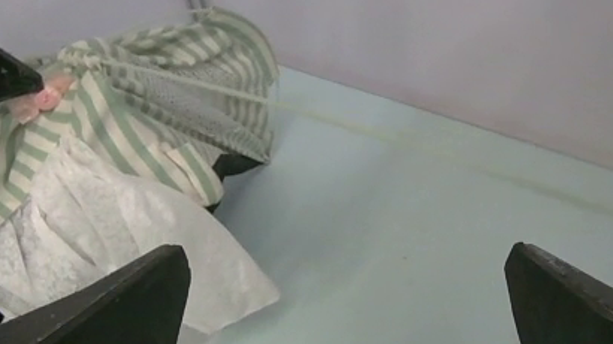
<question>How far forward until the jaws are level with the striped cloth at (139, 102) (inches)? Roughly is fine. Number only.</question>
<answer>10</answer>
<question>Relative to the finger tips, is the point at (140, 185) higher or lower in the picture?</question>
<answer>higher</answer>
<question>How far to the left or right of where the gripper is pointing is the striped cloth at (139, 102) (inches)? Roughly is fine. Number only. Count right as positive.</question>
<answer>-6</answer>
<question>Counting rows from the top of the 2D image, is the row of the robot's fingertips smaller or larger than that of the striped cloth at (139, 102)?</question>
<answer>larger</answer>
